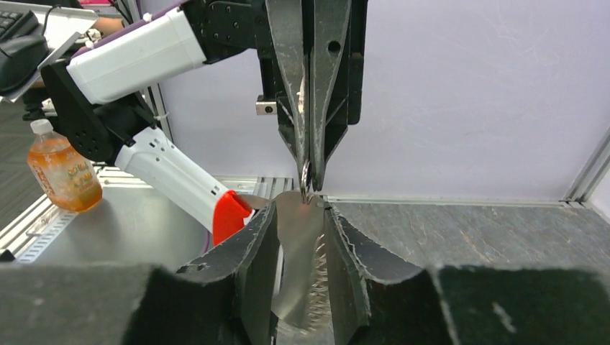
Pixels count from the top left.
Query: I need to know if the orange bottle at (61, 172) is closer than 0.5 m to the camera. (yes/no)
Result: No
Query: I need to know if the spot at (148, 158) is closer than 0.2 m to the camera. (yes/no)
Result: No
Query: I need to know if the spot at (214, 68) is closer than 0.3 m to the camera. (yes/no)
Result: No
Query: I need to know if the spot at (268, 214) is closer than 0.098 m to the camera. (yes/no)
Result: No
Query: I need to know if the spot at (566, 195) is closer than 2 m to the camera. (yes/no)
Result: Yes
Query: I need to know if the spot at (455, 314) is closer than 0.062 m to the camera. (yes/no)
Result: Yes
